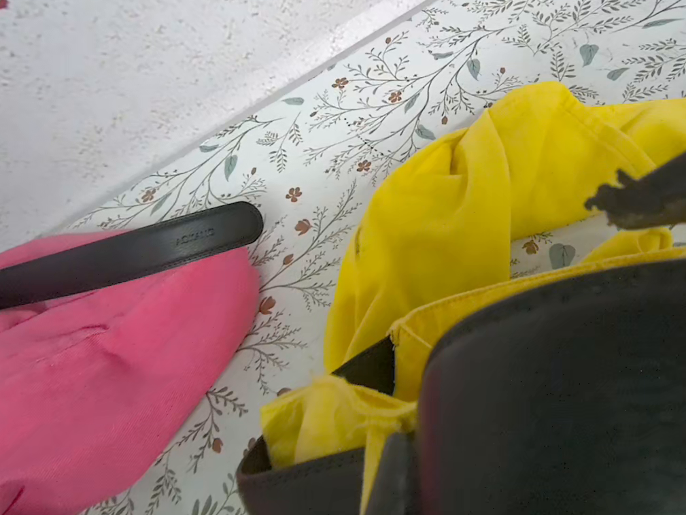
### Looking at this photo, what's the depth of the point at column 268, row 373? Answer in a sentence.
The distance from the camera to the point at column 268, row 373 is 0.386 metres.

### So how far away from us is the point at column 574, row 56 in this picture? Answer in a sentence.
The picture puts the point at column 574, row 56 at a depth of 0.406 metres.

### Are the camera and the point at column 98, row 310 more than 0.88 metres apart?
Nope.

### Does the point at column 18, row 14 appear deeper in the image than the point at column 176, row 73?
Nope.

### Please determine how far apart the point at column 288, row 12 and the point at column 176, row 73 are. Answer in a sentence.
As the crow flies, the point at column 288, row 12 to the point at column 176, row 73 is 0.136 metres.

